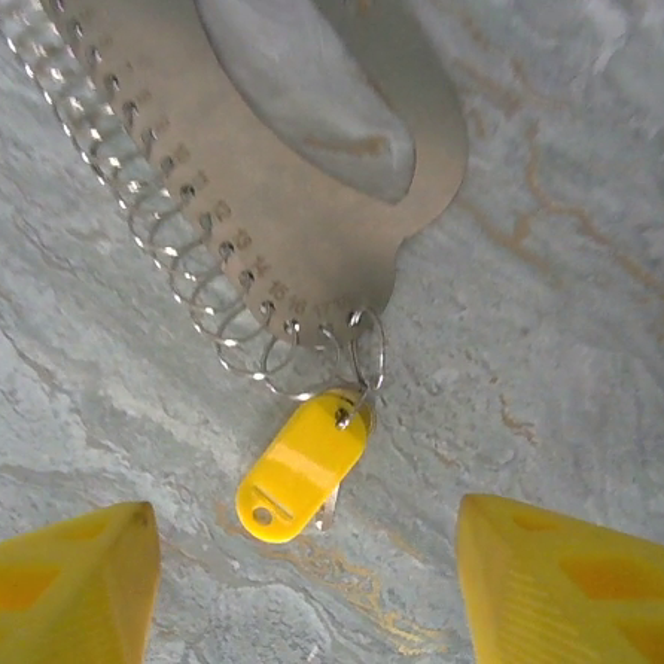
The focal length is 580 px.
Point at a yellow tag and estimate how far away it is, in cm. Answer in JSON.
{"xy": [302, 465], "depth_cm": 16.4}
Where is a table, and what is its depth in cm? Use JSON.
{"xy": [597, 173], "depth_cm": 15.2}
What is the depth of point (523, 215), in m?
0.156
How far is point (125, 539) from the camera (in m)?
0.080
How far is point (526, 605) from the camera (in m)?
0.068
